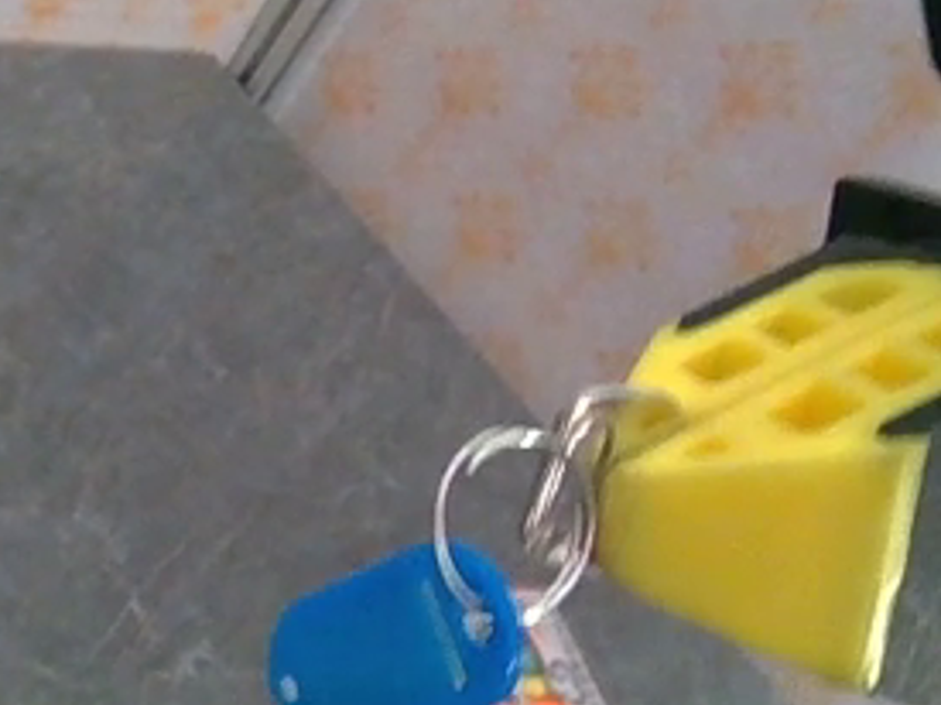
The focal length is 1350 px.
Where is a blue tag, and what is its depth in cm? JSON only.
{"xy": [378, 655], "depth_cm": 17.0}
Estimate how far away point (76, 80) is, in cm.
78.3
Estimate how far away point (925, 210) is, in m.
0.22
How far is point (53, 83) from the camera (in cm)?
76.4
